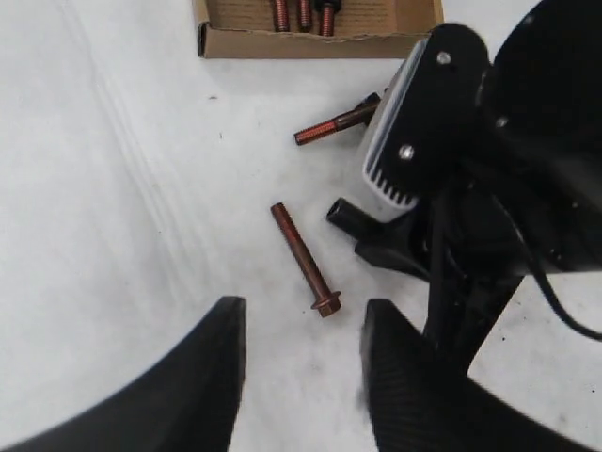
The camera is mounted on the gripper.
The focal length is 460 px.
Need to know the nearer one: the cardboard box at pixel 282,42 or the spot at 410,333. That would be the spot at 410,333.
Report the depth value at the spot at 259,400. 0.270 m.
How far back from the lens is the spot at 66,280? Somewhere near 0.253 m.
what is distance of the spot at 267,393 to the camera Its depth is about 0.272 m.
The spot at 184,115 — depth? Depth: 0.283 m.
